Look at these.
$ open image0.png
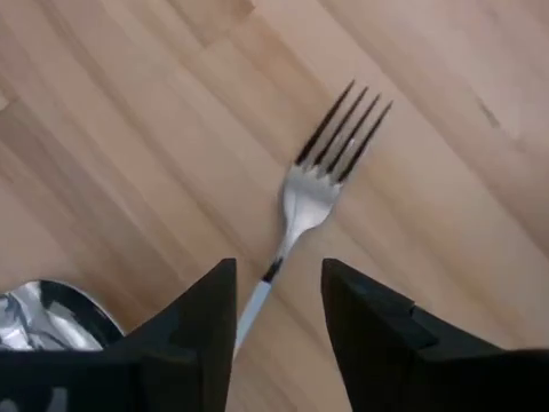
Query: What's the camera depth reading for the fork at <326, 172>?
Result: 0.148 m.
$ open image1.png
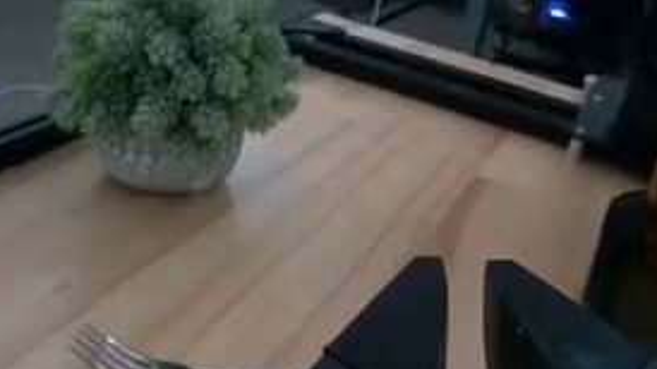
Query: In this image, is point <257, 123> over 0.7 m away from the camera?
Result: No.
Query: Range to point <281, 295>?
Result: 0.434 m.
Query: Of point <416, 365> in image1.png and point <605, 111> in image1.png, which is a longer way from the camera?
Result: Point <605, 111> in image1.png.
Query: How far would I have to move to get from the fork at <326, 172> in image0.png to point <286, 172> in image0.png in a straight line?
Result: 0.016 m.
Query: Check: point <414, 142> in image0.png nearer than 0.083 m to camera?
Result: No.
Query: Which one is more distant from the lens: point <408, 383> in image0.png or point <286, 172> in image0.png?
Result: Point <286, 172> in image0.png.
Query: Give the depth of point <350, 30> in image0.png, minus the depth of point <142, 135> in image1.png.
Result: -0.288 m.
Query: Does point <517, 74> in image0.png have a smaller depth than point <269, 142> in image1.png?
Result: Yes.
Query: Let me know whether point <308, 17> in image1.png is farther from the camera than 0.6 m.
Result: Yes.
